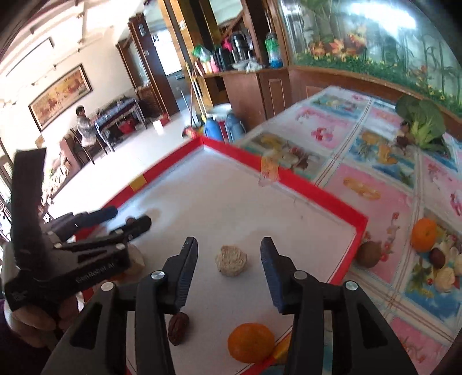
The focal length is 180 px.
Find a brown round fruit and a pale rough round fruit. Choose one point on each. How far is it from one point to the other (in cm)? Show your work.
Brown round fruit: at (368, 254), depth ≈ 10.4 cm
Pale rough round fruit: at (231, 261), depth ≈ 13.1 cm
Difference in the image plane ≈ 11.0 cm
Depth difference = 13.1 - 10.4 = 2.7 cm
Straight-line distance = sqrt(difference in the image plane^2 + depth difference^2) = sqrt(11.0^2 + 2.7^2) = 11.3 cm
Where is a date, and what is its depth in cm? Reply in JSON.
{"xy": [178, 329], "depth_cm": 10.4}
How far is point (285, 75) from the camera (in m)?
1.036
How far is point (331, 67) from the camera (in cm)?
78.3
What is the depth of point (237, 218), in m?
0.178
